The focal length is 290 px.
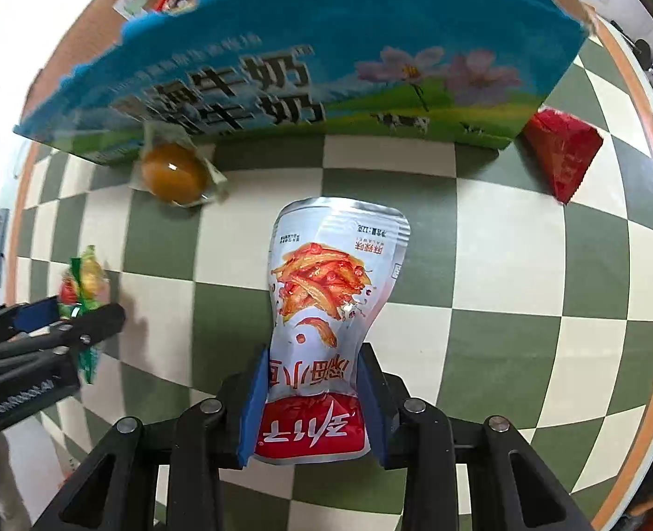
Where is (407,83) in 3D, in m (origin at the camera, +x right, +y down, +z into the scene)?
(0.037, -0.081, 0.106)

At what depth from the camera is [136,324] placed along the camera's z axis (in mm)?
175

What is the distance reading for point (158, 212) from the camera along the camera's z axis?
7.02 inches

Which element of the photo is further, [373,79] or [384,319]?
[384,319]

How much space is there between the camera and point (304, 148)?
0.164 meters

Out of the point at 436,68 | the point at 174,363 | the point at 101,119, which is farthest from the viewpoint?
the point at 174,363

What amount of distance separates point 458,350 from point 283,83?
0.163 m

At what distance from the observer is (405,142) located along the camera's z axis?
0.156m

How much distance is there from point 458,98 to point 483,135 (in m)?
0.038

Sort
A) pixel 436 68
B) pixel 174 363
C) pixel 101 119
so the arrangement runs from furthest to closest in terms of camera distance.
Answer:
1. pixel 174 363
2. pixel 101 119
3. pixel 436 68

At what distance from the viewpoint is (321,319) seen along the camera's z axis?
116 millimetres

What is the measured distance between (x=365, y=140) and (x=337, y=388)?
0.136m

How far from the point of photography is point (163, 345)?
0.559ft

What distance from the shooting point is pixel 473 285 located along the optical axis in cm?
14.6

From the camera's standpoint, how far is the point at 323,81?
0.110 m

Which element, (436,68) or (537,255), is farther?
(537,255)

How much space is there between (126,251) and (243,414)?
0.176 m

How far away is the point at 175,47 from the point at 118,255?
16.7 centimetres

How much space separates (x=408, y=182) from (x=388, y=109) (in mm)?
44

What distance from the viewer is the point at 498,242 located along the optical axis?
14.5 cm

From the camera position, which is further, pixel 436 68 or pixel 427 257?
pixel 427 257

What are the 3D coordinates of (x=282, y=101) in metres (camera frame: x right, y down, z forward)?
(-0.021, -0.084, 0.127)

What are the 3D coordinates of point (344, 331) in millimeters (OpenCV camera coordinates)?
(8, 28, 117)
